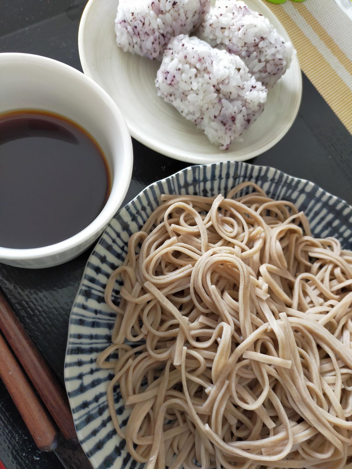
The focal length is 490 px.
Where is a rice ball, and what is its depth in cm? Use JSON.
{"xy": [210, 89], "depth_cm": 26.8}
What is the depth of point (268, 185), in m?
0.28
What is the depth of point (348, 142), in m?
0.32
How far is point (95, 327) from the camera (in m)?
0.24
